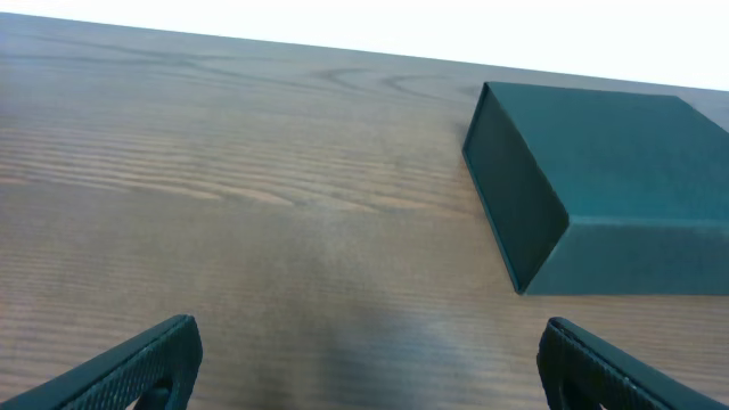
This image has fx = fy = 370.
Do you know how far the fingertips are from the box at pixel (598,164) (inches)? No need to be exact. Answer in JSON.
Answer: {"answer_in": 10}
